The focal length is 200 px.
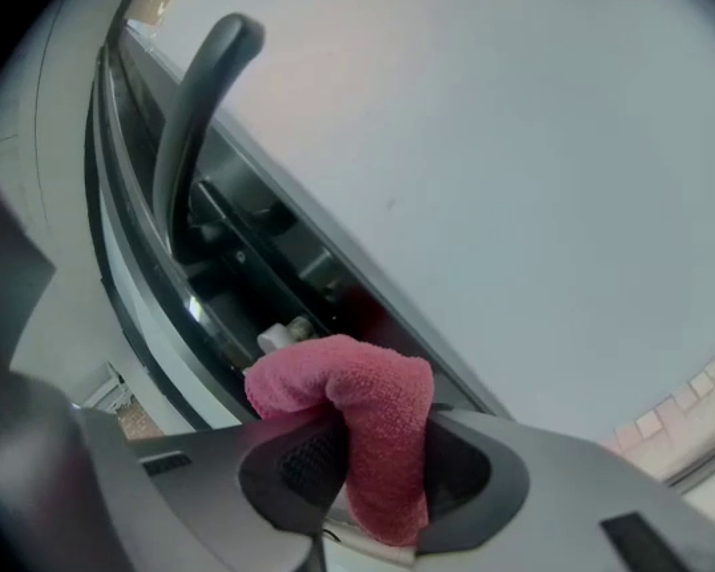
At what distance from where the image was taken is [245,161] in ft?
0.381

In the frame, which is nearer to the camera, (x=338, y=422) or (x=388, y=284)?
(x=338, y=422)

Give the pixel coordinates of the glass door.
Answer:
(558, 165)

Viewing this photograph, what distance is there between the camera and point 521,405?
110 millimetres

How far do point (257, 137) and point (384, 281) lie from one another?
0.419 ft

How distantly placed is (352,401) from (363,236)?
8.4 centimetres

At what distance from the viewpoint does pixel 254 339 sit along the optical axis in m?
0.130

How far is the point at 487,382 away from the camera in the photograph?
0.374 feet

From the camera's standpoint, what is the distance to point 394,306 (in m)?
0.116

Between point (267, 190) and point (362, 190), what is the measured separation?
0.059m

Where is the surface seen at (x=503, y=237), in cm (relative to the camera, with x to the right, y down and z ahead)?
(7.3, -2.6, 8.6)

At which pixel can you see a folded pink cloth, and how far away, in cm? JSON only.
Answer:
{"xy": [359, 413], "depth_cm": 7.7}

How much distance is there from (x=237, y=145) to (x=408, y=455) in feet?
0.683

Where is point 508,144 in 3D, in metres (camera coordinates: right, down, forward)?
(0.070, -0.072, 0.071)

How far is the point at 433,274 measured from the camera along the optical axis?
104 mm

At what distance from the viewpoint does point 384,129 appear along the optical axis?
89mm

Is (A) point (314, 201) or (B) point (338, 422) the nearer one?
(B) point (338, 422)

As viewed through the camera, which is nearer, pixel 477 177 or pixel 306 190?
pixel 477 177

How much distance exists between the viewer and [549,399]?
99mm
